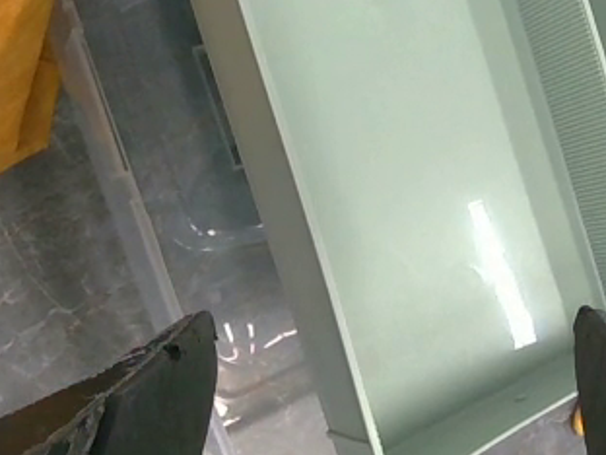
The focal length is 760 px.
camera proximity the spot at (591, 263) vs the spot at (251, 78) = the spot at (251, 78)
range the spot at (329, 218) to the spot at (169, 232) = 20 centimetres
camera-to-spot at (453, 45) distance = 35 centimetres
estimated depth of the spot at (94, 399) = 10 centimetres
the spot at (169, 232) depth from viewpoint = 48 centimetres
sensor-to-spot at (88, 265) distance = 46 centimetres
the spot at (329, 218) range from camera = 31 centimetres
